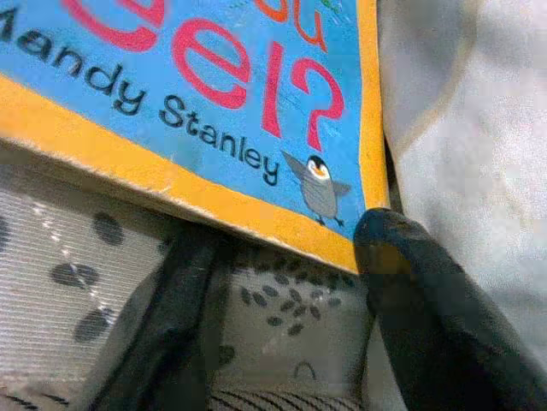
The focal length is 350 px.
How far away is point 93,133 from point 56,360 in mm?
47

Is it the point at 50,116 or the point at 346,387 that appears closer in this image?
the point at 50,116

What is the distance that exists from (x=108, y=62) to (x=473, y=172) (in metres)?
0.096

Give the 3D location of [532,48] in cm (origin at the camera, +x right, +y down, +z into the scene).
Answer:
(6.9, -4.1, 9.2)

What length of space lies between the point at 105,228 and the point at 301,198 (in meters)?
0.049

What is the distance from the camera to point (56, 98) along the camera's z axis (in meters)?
0.062

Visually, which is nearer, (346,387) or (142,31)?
(142,31)

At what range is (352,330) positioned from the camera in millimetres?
118

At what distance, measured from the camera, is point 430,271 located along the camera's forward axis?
0.070 meters

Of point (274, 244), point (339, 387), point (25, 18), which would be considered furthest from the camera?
point (339, 387)

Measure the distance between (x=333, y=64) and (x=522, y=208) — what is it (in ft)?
0.242

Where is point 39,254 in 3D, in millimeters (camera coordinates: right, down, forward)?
(-50, 11, 74)

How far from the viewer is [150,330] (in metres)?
0.061

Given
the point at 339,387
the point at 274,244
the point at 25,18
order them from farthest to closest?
the point at 339,387 → the point at 274,244 → the point at 25,18

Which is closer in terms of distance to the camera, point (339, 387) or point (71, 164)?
point (71, 164)

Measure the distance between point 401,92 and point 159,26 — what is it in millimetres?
87

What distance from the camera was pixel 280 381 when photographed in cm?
10.2

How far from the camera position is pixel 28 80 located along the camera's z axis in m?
0.060

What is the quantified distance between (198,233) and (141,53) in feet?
0.132

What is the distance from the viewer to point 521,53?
94mm

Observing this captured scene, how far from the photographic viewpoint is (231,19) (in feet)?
0.311

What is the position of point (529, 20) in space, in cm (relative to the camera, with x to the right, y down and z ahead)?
(6.8, -4.8, 9.2)

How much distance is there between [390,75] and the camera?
13.3cm
